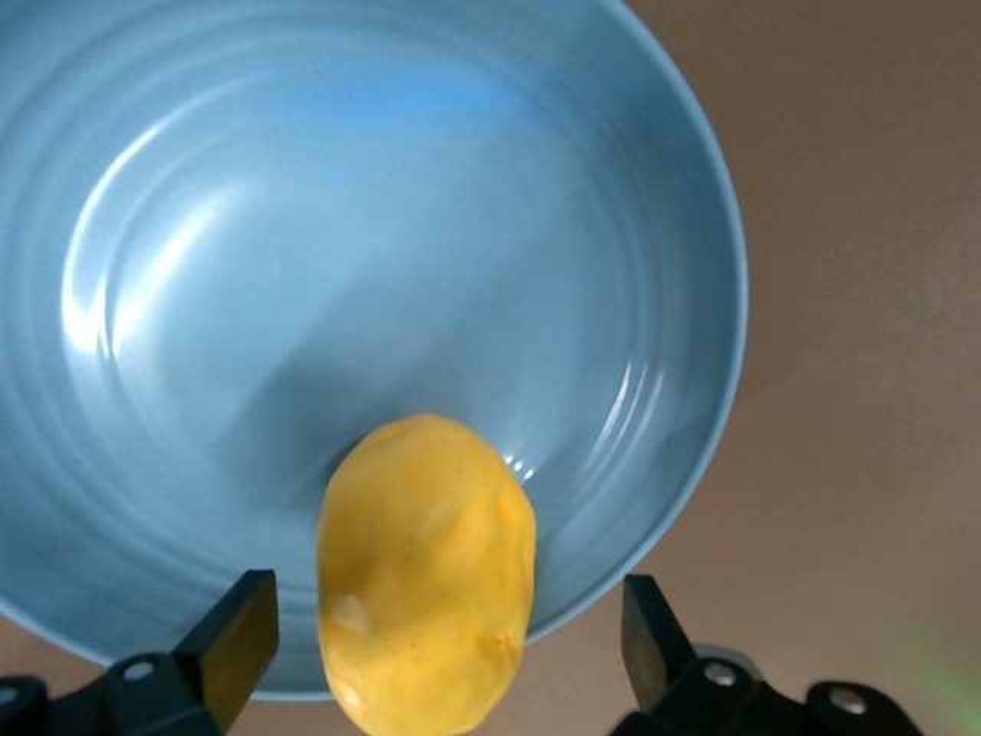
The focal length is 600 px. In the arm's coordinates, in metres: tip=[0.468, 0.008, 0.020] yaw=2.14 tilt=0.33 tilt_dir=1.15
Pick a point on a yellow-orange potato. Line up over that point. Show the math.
Yellow-orange potato: at (429, 575)
Spot straight below the gripper: (455, 586)
Offset right in the image ≈ -0.008 m
Offset up in the image ≈ 0.028 m
Image right, in the arm's axes = (cos(yaw), sin(yaw)) = (cos(2.14), sin(2.14)) = (-0.539, 0.842)
Image up, in the arm's axes = (-sin(yaw), cos(yaw)) = (-0.842, -0.539)
Move = offset right × image right + offset up × image up = -0.008 × (-0.539, 0.842) + 0.028 × (-0.842, -0.539) = (-0.019, -0.022) m
New position = tip + move = (0.468, 0.008) + (-0.019, -0.022) = (0.449, -0.014) m
Length of the move = √((-0.019)² + (-0.022)²) = 0.029 m
Lined up to begin with (within 0.02 m)? 0.029 ≥ 0.02, so no
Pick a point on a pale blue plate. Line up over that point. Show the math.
Pale blue plate: at (659, 230)
Spot straight below the gripper: (455, 586)
Offset right in the image ≈ 0.056 m
Offset up in the image ≈ 0.093 m
Image right, in the arm's axes = (cos(yaw), sin(yaw)) = (cos(2.14), sin(2.14)) = (-0.539, 0.842)
Image up, in the arm's axes = (-sin(yaw), cos(yaw)) = (-0.842, -0.539)
Move = offset right × image right + offset up × image up = 0.056 × (-0.539, 0.842) + 0.093 × (-0.842, -0.539) = (-0.108, -0.003) m
New position = tip + move = (0.468, 0.008) + (-0.108, -0.003) = (0.360, 0.005) m
Length of the move = √((-0.108)² + (-0.003)²) = 0.108 m
Lined up to begin with (within 0.02 m)? 0.108 ≥ 0.02, so no
